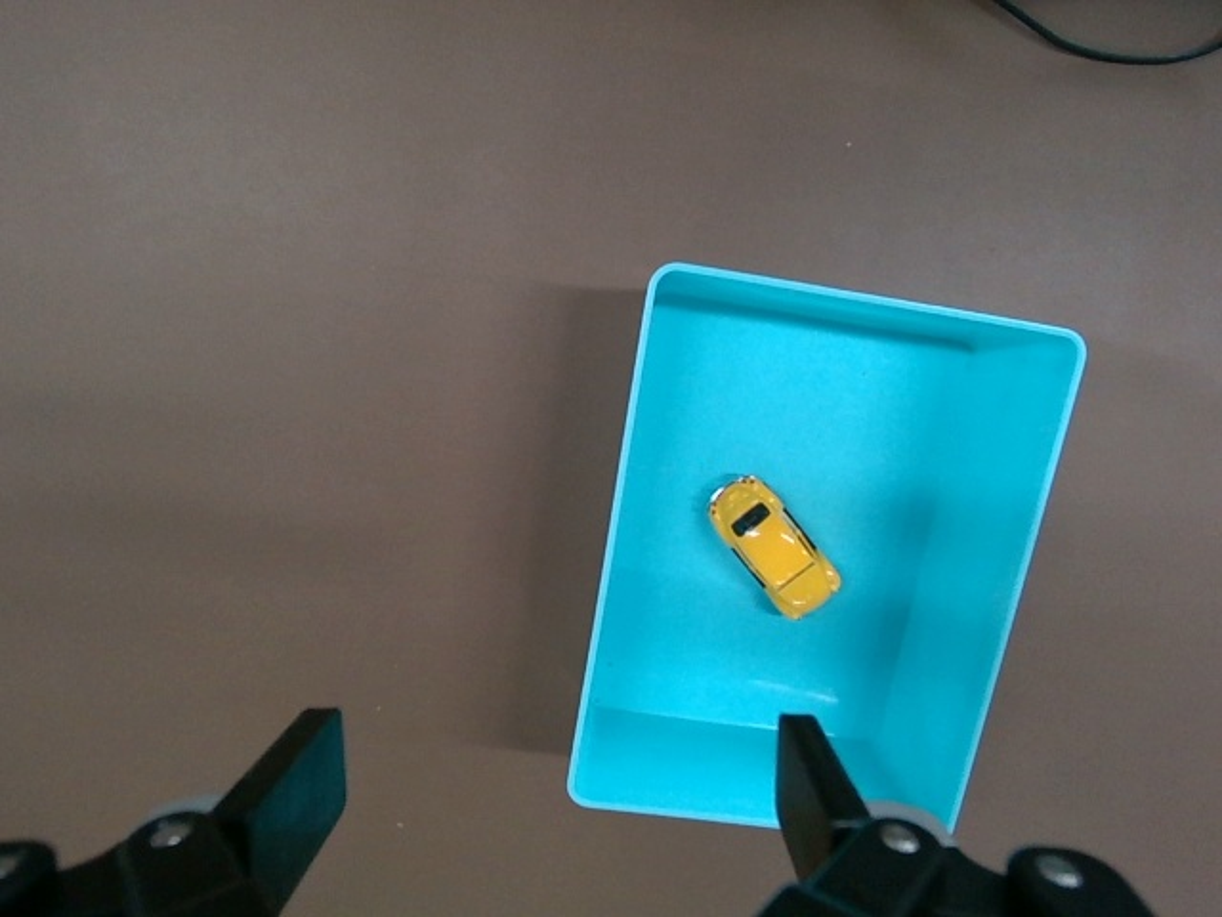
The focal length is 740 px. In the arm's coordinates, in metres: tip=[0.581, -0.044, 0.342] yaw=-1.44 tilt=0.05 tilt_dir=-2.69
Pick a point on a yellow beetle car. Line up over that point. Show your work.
Yellow beetle car: at (749, 514)
Spot straight below the gripper: (586, 466)
Gap right in the image: about 0.104 m
Gap up in the image: about -0.027 m
Image right, in the arm's axes = (cos(yaw), sin(yaw)) = (cos(-1.44), sin(-1.44)) = (0.130, -0.991)
Image up, in the arm's axes = (-sin(yaw), cos(yaw)) = (0.991, 0.130)
Move = gap right * image right + gap up * image up = 0.104 * (0.130, -0.991) + (-0.027) * (0.991, 0.130) = (-0.013, -0.107) m
New position = tip + move = (0.581, -0.044) + (-0.013, -0.107) = (0.568, -0.151) m
Length of the move = sqrt((-0.013)^2 + (-0.107)^2) = 0.108 m
Lined up before moving (within 0.02 m)? 0.108 >= 0.02, so no
